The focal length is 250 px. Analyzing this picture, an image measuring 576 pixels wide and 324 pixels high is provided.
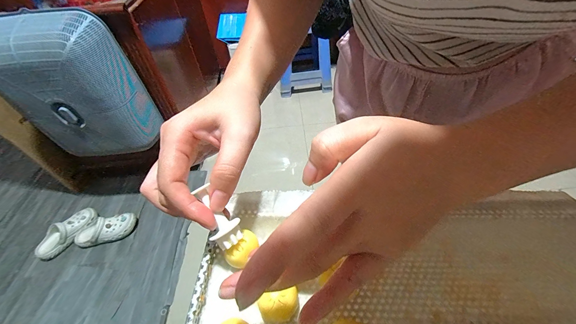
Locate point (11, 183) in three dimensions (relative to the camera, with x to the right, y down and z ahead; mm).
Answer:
(-1586, 121, 1429)

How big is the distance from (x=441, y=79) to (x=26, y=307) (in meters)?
1.561

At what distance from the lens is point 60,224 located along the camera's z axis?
1117 mm

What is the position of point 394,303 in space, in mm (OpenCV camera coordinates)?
(75, 100, 176)

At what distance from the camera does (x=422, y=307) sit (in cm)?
17.3

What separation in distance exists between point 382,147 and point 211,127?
0.403ft

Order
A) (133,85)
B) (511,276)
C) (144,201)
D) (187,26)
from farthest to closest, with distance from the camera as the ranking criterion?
(187,26) > (144,201) > (133,85) > (511,276)

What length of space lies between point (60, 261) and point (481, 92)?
5.021 feet

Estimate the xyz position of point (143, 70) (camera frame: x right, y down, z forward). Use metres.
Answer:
(-0.545, -0.346, 0.939)

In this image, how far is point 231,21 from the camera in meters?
1.544

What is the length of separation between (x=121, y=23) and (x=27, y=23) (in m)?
0.233

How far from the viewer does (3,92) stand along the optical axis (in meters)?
0.767

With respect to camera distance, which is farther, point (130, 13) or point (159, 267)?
point (159, 267)

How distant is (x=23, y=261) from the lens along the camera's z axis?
1084 millimetres

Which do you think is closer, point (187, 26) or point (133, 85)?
point (133, 85)

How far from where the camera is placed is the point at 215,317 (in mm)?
180

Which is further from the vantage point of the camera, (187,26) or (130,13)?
(187,26)

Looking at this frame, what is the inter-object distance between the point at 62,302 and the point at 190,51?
4.702 feet

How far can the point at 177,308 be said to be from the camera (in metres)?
0.901

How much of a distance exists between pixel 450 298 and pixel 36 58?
105.9 centimetres

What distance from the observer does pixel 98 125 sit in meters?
0.877

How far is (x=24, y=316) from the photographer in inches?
37.67

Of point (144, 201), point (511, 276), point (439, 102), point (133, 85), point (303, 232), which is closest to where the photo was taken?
point (303, 232)
